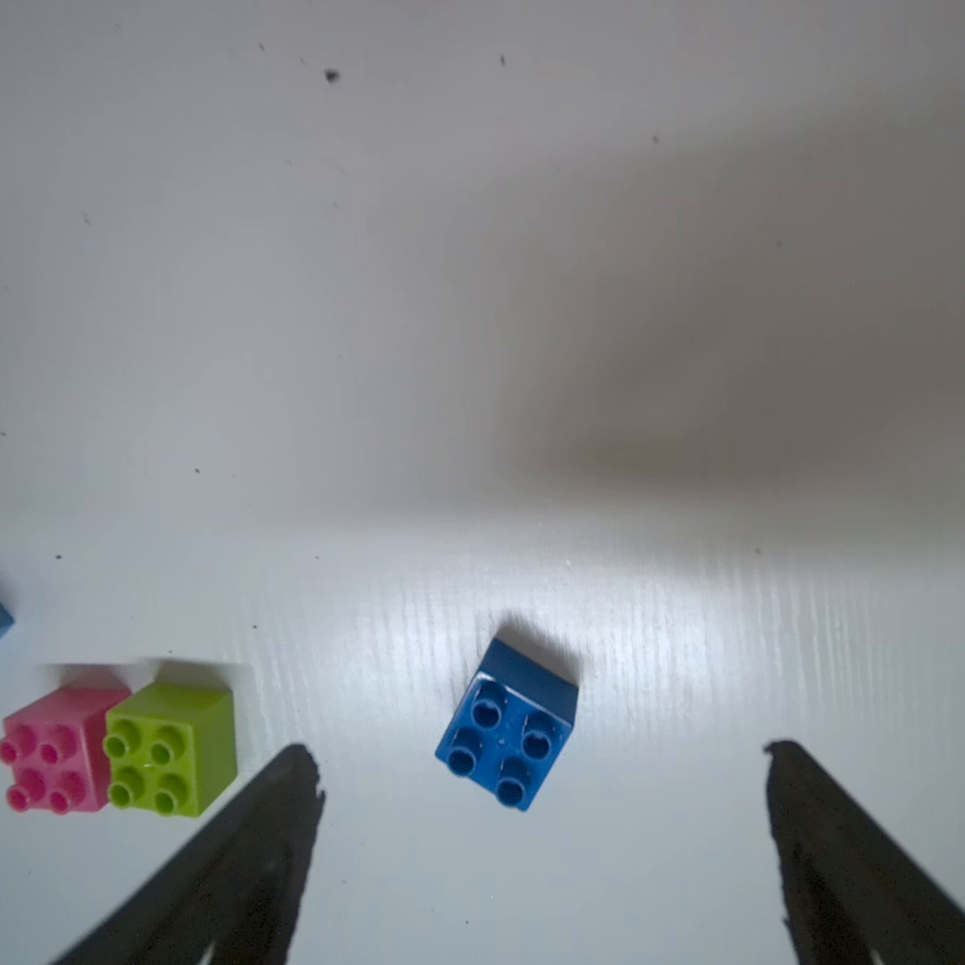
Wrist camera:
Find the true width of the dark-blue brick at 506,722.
About 0.031 meters across.
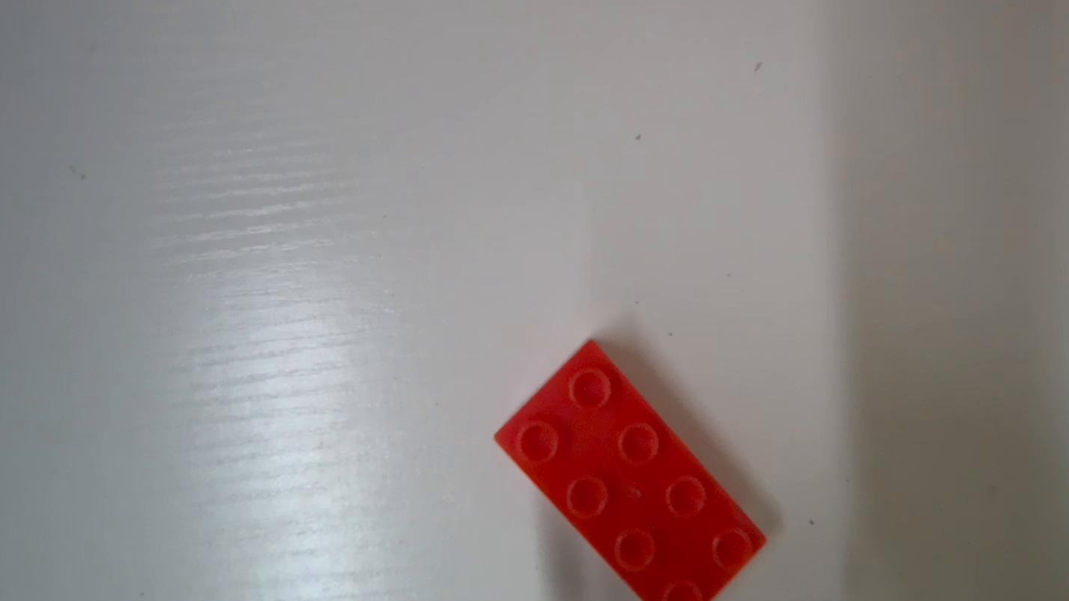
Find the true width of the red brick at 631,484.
About 0.031 meters across.
